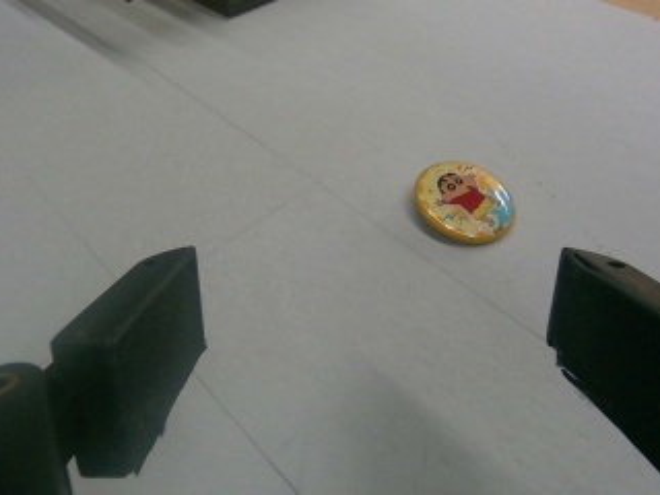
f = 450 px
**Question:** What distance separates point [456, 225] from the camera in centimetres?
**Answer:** 18.3

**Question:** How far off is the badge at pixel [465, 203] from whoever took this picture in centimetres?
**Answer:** 18.9

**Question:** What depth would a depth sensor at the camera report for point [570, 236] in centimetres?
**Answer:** 19.0

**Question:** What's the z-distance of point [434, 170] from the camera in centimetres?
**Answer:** 19.9

